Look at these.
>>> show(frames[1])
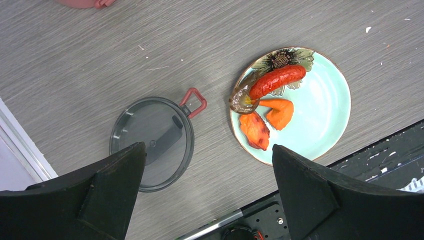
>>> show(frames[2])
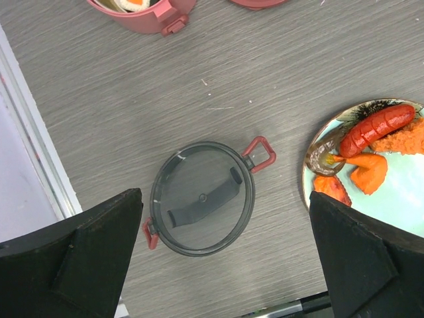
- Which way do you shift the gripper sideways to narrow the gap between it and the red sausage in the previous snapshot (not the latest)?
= right
